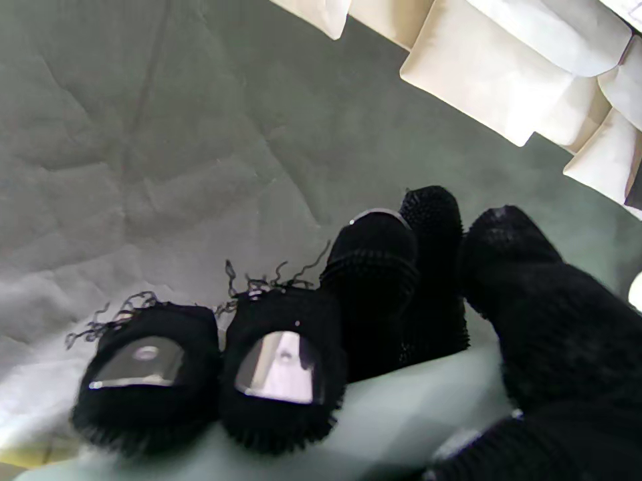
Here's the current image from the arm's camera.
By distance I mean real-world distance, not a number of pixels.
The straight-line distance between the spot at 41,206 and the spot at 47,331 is 0.206 m.
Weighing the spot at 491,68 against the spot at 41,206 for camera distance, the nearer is the spot at 41,206.
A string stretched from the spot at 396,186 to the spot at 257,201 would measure 0.268 m.
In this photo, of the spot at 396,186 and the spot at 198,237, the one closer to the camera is the spot at 198,237.
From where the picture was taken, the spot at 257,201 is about 0.616 m away.
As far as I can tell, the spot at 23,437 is 0.625 m from the camera.
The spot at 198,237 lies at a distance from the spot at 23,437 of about 0.469 m.
